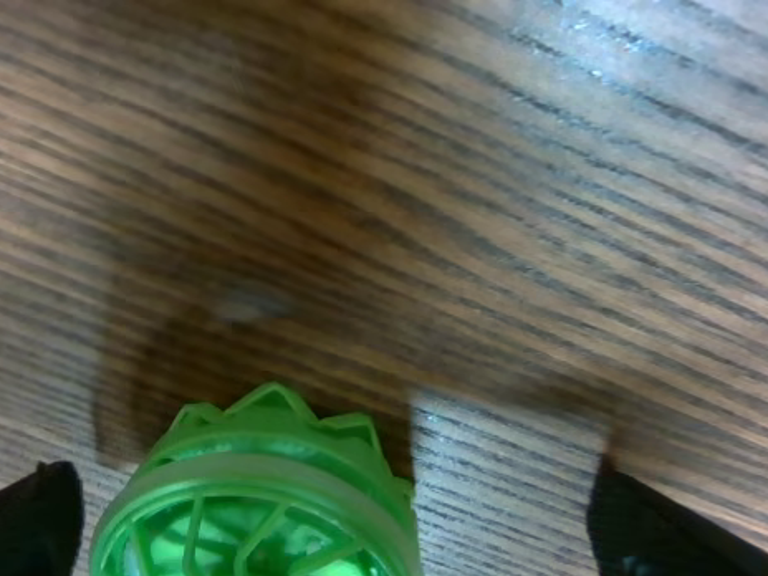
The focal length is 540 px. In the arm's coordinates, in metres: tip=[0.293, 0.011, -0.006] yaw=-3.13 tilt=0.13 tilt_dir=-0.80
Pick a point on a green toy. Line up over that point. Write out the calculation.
Green toy: at (259, 510)
Spot straight below the gripper: (334, 489)
Offset right in the picture ≈ -0.009 m
Offset up in the picture ≈ 0.011 m (measured in the arm's xy plane; from this camera angle, the point appears below the landing spot)
Picture right, in the arm's axes = (cos(yaw), sin(yaw)) = (cos(-3.13), sin(-3.13)) = (-1.000, -0.012)
Picture up, in the arm's axes = (-sin(yaw), cos(yaw)) = (0.012, -1.000)
Move = offset right · picture right + offset up · picture up = -0.009 · (-1.000, -0.012) + 0.011 · (0.012, -1.000) = (0.009, -0.011) m
Target = tip + move = (0.293, 0.011) + (0.009, -0.011) = (0.302, 0.000) m
Distance to move = √(0.009² + (-0.011)²) = 0.014 m
Lined up to begin with (within 0.02 m)? 0.014 < 0.02, so yes
